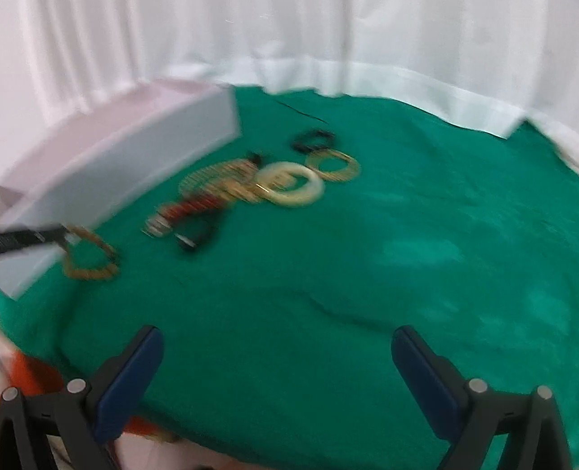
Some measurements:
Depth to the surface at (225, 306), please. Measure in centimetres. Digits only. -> 23.5
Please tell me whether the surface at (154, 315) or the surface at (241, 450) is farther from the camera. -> surface at (154, 315)
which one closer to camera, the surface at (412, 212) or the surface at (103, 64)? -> surface at (412, 212)
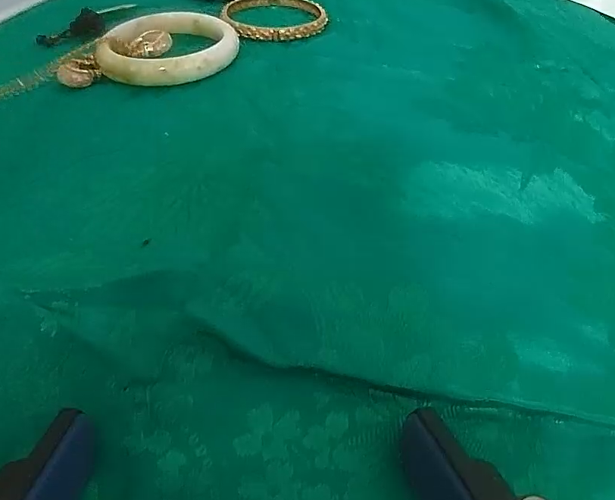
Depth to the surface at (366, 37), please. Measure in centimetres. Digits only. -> 25.5
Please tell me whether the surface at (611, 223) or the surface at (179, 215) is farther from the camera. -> surface at (611, 223)
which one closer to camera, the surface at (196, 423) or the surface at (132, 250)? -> surface at (196, 423)
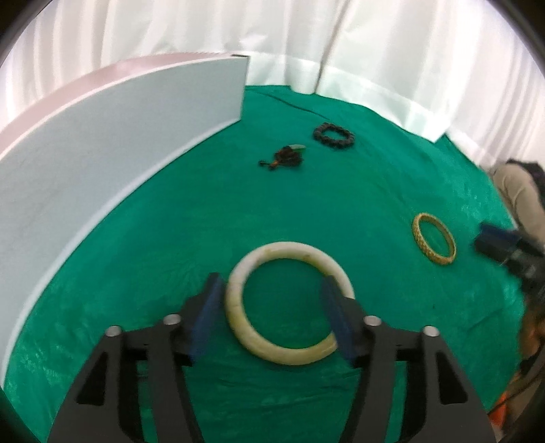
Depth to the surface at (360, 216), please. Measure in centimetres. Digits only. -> 18.0
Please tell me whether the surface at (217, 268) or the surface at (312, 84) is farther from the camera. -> surface at (312, 84)
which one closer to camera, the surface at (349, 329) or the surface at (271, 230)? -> surface at (349, 329)
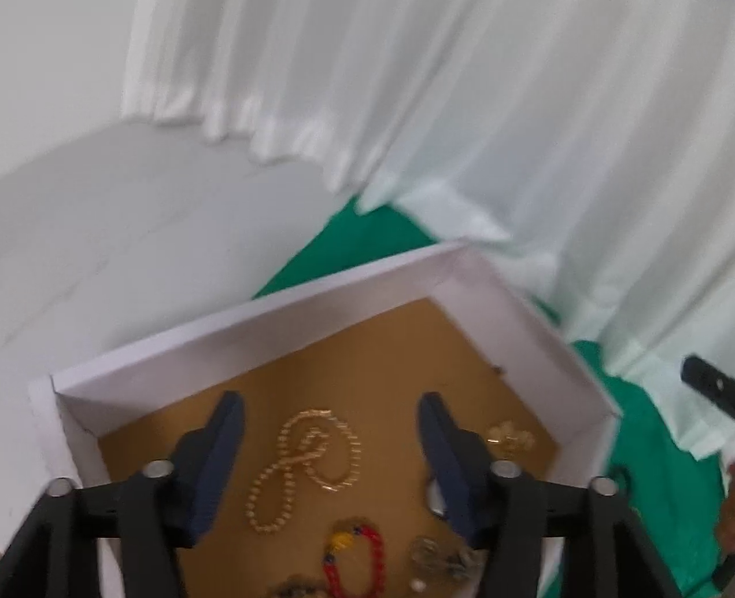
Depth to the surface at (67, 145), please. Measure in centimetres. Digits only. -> 46.2
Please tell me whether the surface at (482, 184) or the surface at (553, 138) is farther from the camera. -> surface at (482, 184)
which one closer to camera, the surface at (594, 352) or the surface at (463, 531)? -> surface at (463, 531)
